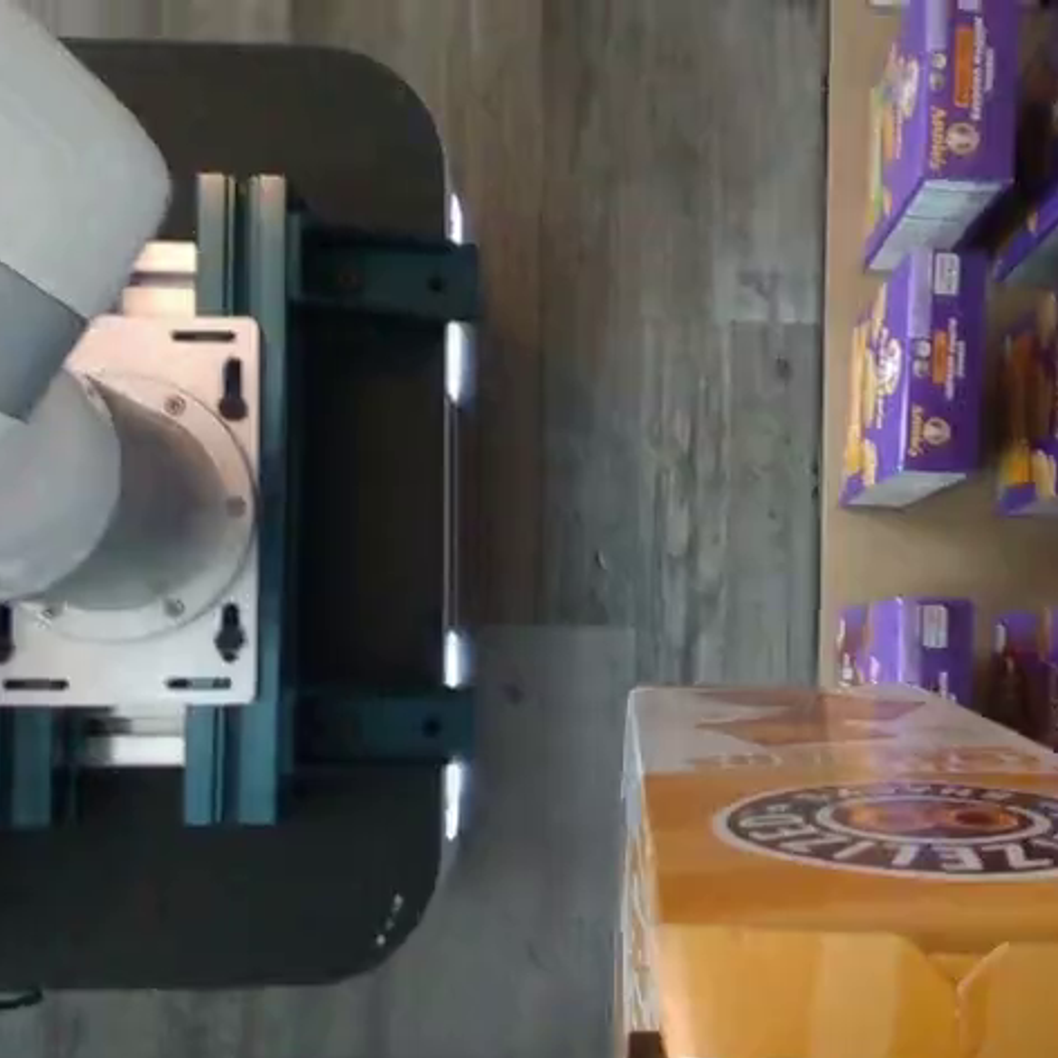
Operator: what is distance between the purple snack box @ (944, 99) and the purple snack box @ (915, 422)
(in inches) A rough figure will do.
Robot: Around 8 inches.
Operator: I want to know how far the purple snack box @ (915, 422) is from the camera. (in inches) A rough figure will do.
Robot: Around 32 inches.
